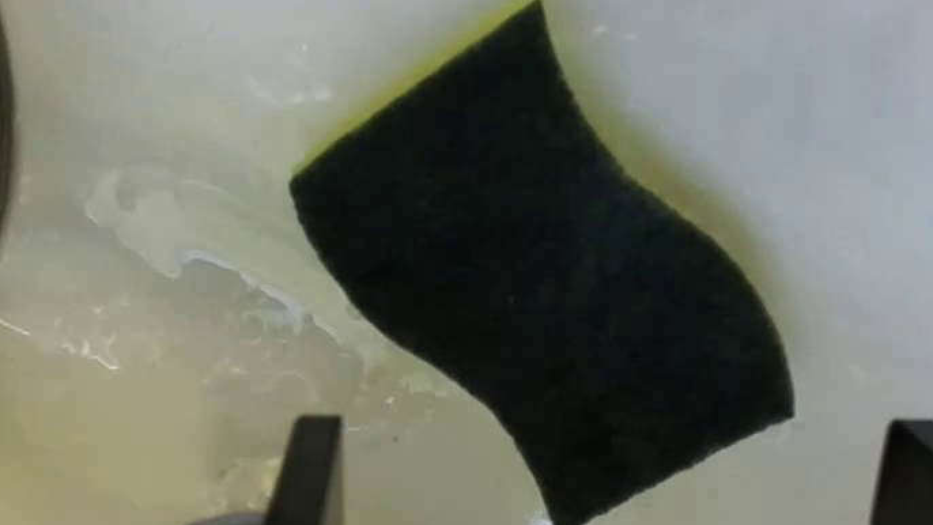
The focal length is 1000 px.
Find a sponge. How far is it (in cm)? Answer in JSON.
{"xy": [506, 256], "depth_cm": 23.4}
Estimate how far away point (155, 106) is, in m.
0.243
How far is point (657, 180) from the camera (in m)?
0.240
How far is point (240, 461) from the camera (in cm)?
27.6
